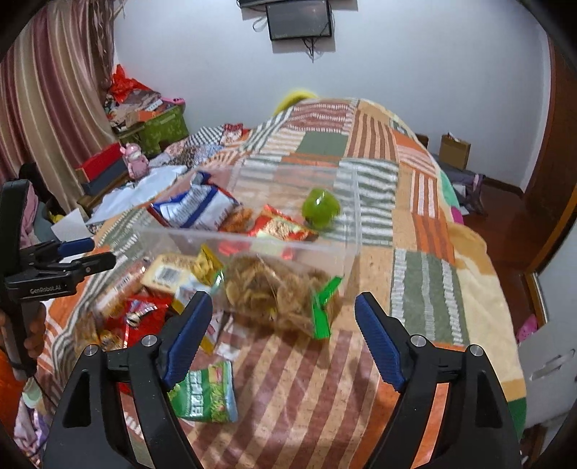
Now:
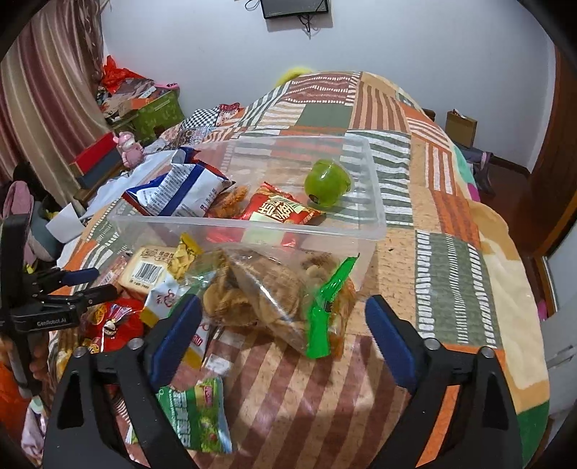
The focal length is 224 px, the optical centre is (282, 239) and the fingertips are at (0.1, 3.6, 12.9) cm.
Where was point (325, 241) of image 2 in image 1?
[316, 256]
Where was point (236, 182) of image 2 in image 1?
[243, 204]
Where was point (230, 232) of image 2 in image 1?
[239, 245]
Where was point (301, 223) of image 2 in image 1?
[298, 240]
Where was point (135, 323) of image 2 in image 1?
[160, 316]
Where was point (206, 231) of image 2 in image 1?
[219, 244]
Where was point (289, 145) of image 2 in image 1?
[289, 171]
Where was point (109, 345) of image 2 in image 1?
[133, 334]
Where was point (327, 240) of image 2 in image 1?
[318, 255]
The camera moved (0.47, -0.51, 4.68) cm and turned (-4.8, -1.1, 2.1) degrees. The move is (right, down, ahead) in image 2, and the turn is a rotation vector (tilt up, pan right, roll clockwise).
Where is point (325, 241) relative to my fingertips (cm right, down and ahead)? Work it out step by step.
Same point in image 1: (316, 256)
Lens distortion: small
With the camera's turn undone = (316, 256) rotated by (4.8, 1.1, -2.1) degrees = (321, 236)
Disparity in y = 236 - 241 = -5 px, too small to triangulate
Estimated depth: about 13.8 cm
Right of the camera = (x - centre x) * depth / focal length = (325 - 282) * 13.8 / 224 = 2.6 cm
Down from the camera = (y - centre y) * depth / focal length = (241 - 239) * 13.8 / 224 = 0.1 cm
Offset = (right, down, depth) - fingertips = (2.6, 0.1, 13.8) - (0.1, 3.6, 12.9) = (2.5, -3.5, 0.9) cm
Between the fingers? no
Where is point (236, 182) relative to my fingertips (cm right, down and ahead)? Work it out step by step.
Same point in image 1: (243, 204)
Lens distortion: small
With the camera's turn undone = (243, 204) rotated by (4.8, 1.1, -2.1) degrees = (245, 186)
Disparity in x = 245 - 236 = 9 px, too small to triangulate
Estimated depth: about 32.5 cm
Right of the camera: about -6.9 cm
Down from the camera: about -8.6 cm
Offset = (right, down, depth) - fingertips = (-6.9, -8.6, 32.5) - (0.1, 3.6, 12.9) = (-7.0, -12.2, 19.6) cm
Between the fingers? no
